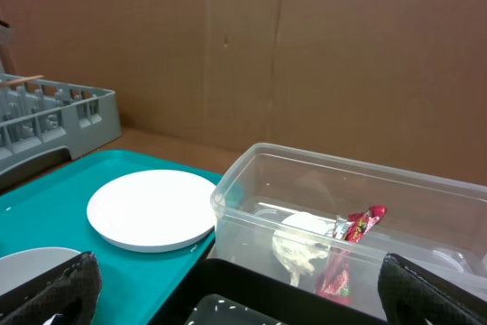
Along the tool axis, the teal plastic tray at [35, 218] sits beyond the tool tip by 24.9 centimetres.
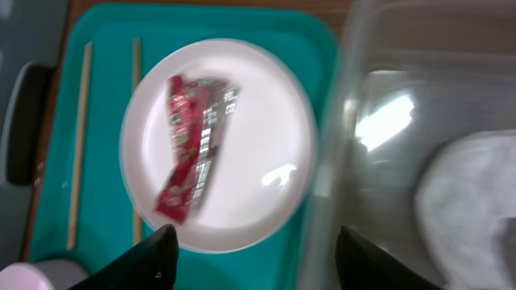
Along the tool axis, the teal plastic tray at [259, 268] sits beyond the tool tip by 9.2 centimetres.
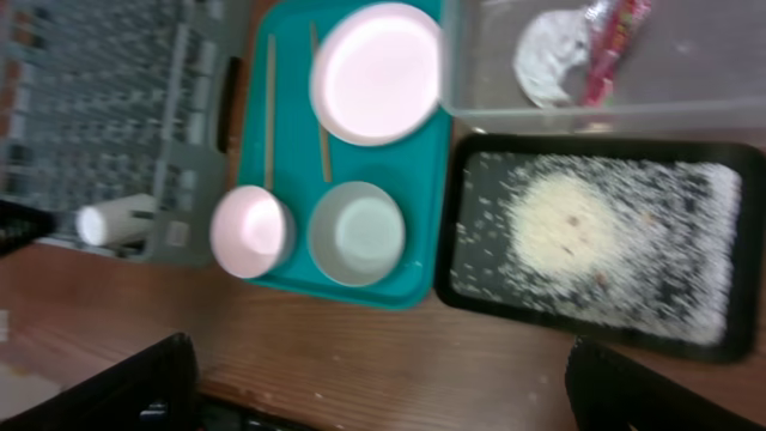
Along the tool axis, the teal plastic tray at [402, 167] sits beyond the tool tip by 38.9 centimetres.
